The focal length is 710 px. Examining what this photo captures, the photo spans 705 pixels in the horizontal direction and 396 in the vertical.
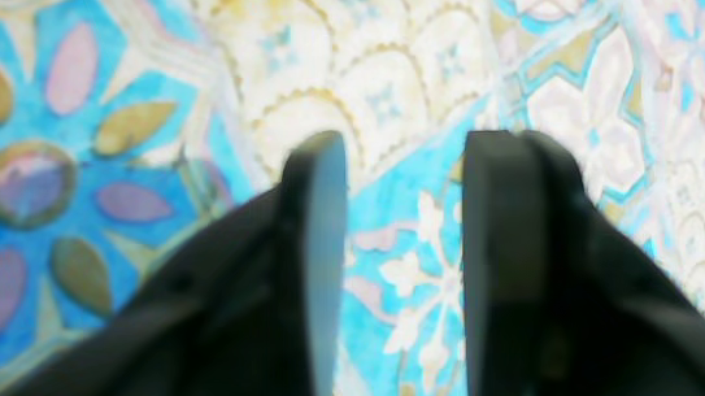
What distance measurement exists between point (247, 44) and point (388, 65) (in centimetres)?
4.4

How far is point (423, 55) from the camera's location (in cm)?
20.5

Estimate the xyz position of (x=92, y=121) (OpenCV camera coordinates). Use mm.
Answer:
(-52, -15, 150)

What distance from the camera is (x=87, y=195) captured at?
5.91 inches

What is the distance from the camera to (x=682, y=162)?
0.310 meters

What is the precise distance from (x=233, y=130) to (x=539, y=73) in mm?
119

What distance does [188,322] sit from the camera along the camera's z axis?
80 millimetres

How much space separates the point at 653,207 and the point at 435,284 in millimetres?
137

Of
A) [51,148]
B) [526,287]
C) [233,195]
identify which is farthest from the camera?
[233,195]

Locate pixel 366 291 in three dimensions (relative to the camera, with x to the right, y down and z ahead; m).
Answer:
(0.005, 0.026, 0.199)

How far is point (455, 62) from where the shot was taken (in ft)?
0.701

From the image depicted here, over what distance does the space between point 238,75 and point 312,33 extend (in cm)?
2.4

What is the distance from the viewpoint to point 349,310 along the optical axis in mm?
196

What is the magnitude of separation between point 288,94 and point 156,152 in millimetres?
37

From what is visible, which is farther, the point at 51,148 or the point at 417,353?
the point at 417,353

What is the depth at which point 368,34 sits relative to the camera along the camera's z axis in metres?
0.192

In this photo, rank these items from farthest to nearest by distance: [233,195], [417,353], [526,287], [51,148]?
[417,353] > [233,195] > [51,148] > [526,287]

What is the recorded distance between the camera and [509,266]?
3.44 inches

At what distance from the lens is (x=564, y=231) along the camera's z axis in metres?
0.088

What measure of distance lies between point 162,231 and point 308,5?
0.217ft

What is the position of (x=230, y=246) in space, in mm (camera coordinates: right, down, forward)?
(-15, 6, 93)

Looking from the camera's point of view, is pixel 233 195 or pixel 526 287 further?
pixel 233 195
